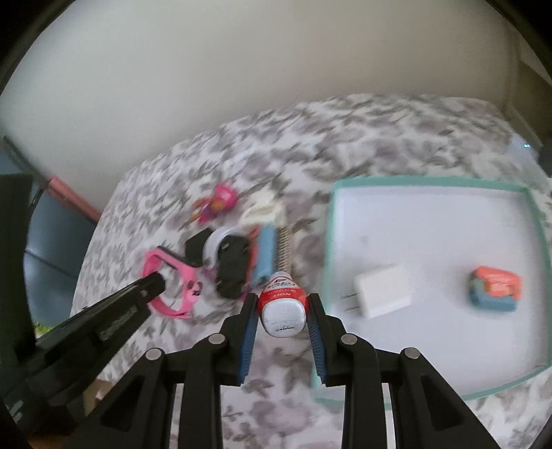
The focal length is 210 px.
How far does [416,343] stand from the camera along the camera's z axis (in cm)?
15.6

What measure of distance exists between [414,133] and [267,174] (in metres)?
0.253

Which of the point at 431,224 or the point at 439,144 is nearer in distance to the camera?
the point at 431,224

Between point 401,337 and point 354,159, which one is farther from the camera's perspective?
point 354,159

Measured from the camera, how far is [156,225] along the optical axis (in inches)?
15.45

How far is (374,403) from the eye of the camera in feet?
0.145

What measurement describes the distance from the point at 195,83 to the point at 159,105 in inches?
5.88

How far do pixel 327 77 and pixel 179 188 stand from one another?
411 mm

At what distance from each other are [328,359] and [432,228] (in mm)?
206

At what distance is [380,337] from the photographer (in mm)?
173

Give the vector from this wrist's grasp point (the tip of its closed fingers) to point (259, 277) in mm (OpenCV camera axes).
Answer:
(-23, -1, 89)

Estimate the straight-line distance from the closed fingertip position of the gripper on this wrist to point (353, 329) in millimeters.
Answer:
102

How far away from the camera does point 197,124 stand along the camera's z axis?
519 mm

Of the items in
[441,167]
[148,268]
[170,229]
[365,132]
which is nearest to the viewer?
[148,268]

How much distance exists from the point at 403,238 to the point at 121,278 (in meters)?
0.522

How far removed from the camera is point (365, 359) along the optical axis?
64mm

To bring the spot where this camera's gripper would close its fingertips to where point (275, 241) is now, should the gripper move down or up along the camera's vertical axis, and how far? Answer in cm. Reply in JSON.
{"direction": "up", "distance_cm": 3.9}

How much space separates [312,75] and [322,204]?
13.22 inches

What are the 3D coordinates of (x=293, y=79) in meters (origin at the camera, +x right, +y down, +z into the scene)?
(0.029, -0.371, 0.376)

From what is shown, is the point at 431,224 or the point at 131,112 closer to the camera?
the point at 431,224

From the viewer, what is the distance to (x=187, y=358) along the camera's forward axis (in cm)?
7.0

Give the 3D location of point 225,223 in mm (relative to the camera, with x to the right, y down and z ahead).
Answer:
(-82, -30, 313)

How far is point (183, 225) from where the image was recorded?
353 millimetres

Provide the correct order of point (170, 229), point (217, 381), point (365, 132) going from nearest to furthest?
point (217, 381), point (365, 132), point (170, 229)

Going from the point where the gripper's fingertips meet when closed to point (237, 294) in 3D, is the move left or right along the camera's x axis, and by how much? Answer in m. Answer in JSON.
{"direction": "left", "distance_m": 0.049}

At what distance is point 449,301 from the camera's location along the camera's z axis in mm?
157

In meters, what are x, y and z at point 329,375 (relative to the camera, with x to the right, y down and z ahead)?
(0.018, 0.047, 0.064)
